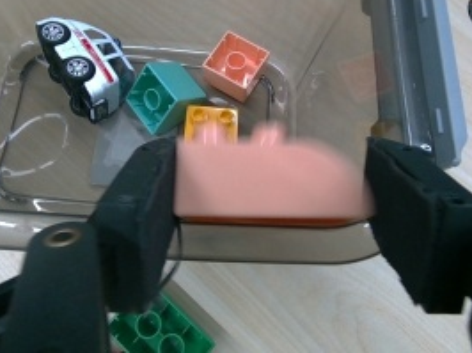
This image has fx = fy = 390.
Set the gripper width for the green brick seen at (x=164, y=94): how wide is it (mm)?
42

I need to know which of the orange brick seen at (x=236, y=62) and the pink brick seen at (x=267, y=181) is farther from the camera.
orange brick

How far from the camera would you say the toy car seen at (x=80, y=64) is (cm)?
21.3

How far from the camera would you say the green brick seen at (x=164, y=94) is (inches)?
9.2

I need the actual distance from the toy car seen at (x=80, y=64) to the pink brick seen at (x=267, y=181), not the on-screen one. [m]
0.163

